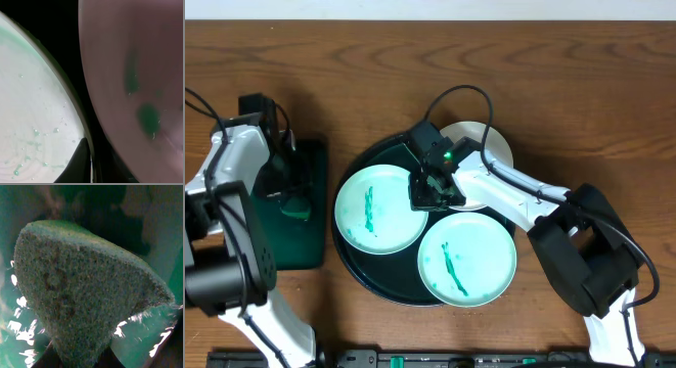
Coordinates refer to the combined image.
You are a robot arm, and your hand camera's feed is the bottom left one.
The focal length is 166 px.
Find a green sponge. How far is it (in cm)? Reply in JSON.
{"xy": [77, 287], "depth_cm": 5.9}
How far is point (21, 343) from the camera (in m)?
0.111
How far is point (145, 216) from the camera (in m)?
0.078
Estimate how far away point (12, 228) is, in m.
0.081
